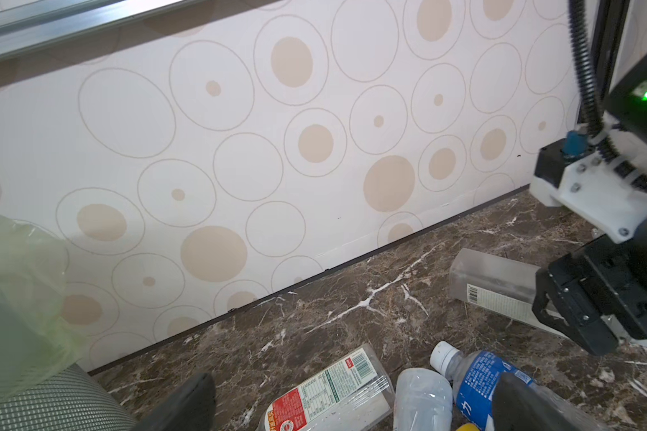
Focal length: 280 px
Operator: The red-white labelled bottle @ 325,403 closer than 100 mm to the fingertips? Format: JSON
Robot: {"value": false}
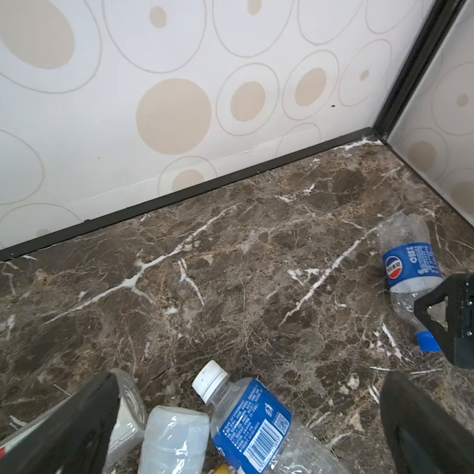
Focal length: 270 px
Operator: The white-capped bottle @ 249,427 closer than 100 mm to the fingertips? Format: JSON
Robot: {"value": false}
